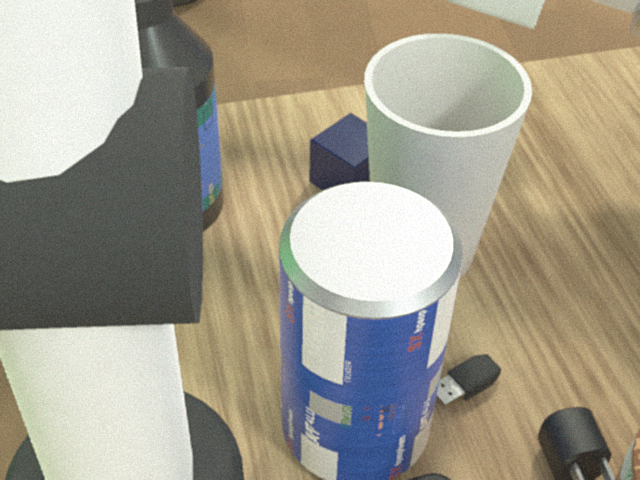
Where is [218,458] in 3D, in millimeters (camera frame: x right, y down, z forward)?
(-40, 86, 380)

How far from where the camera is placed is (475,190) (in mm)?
433

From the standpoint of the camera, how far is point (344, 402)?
0.362 meters

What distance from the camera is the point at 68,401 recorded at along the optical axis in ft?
0.946

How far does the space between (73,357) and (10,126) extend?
7.8 centimetres

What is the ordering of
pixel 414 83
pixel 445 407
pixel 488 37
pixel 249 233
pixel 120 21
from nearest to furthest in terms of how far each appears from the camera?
pixel 120 21 < pixel 445 407 < pixel 414 83 < pixel 249 233 < pixel 488 37

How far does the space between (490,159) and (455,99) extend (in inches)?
2.39

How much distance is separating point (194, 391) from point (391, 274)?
0.150m

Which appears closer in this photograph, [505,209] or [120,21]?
[120,21]

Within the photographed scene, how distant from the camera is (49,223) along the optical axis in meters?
0.231

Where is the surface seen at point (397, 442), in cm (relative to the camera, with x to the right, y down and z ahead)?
(3.1, 8.1, 38.8)

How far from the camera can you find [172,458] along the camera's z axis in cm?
33.9

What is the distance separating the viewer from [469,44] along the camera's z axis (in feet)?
1.473

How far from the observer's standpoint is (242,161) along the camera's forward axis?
551mm

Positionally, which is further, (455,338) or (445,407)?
(455,338)

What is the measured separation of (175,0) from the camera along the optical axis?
2.133 feet

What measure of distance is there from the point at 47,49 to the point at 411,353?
181mm
